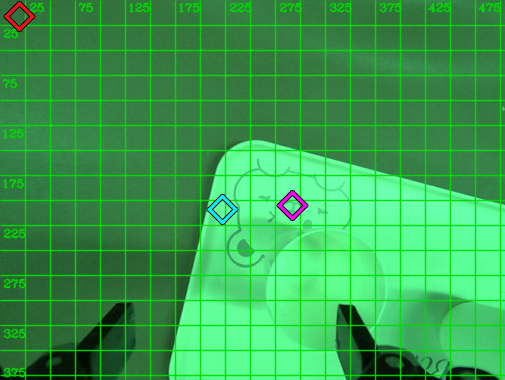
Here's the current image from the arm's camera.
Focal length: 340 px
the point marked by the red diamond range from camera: 27 centimeters
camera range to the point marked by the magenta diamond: 29 centimeters
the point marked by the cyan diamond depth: 28 centimeters
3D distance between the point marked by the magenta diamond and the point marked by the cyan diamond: 6 centimeters
